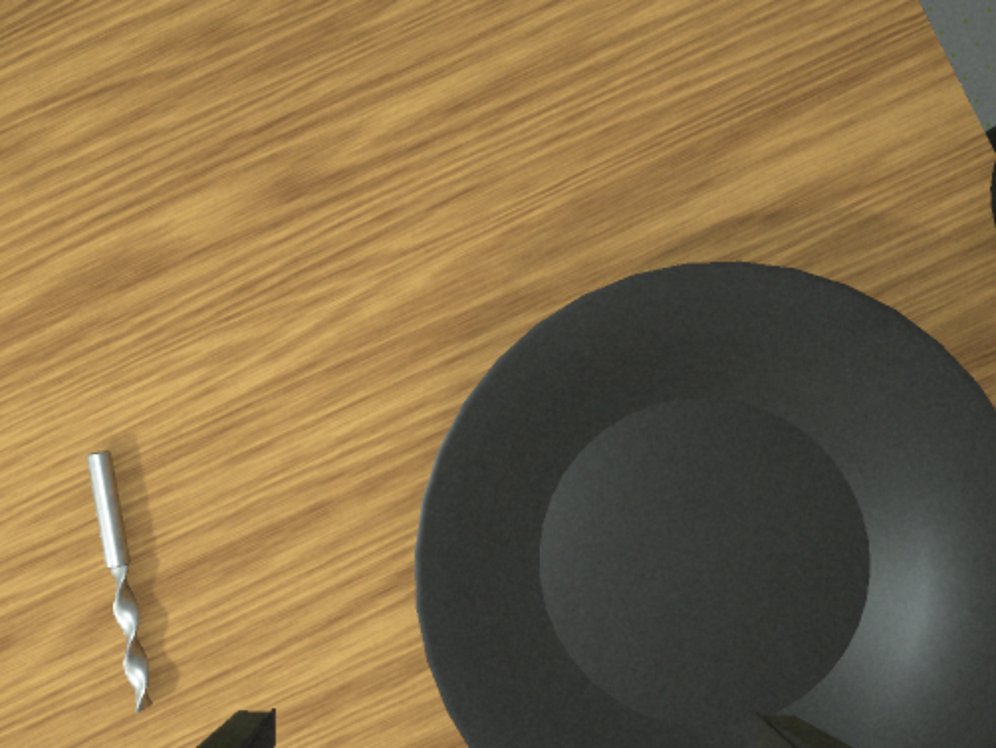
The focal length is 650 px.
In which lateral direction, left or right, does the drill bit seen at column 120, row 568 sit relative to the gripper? left
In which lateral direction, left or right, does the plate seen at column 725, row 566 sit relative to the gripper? right
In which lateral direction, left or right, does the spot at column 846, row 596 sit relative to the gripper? right
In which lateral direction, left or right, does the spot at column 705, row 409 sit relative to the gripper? right
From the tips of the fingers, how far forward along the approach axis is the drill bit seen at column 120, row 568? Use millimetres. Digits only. 110
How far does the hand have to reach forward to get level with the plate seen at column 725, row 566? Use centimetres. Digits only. 11.0
